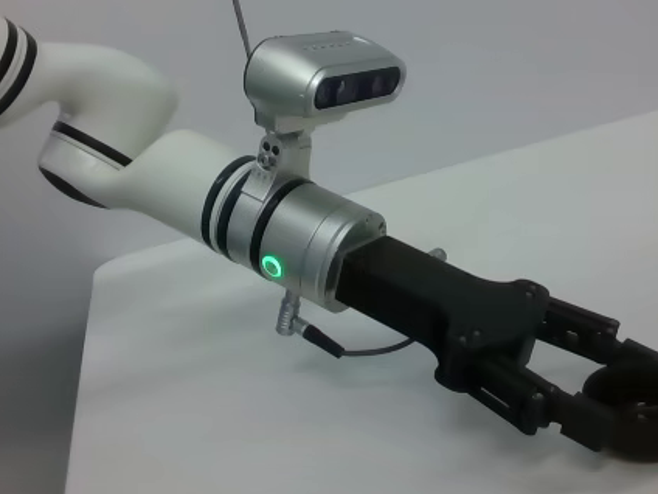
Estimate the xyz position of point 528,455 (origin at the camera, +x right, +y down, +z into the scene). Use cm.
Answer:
(9.4, 9.8, 44.8)

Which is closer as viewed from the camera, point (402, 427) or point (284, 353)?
point (402, 427)

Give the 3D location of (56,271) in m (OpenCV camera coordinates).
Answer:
(-0.237, 0.020, 0.829)

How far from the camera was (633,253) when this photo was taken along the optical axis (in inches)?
24.70

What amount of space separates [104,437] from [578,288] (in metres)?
0.302

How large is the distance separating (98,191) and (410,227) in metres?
0.293

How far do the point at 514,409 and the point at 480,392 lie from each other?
2.3cm

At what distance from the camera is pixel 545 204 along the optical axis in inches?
29.45

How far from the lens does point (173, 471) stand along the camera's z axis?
500mm

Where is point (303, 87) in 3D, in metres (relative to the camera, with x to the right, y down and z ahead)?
(-0.013, -0.078, 0.456)

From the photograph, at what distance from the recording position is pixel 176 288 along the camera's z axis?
747 mm

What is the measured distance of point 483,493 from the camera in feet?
1.408

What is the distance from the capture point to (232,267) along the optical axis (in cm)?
76.1

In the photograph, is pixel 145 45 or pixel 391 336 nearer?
pixel 391 336

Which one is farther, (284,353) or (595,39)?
(595,39)

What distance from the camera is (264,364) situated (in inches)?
23.25

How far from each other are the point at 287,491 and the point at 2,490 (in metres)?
0.523

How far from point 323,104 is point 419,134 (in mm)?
416

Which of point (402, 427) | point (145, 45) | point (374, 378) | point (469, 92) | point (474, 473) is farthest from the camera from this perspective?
point (469, 92)

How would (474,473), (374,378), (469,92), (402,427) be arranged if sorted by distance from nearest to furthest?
1. (474,473)
2. (402,427)
3. (374,378)
4. (469,92)

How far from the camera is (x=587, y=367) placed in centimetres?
50.9

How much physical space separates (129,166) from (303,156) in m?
0.105

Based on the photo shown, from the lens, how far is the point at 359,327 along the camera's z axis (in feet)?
2.006
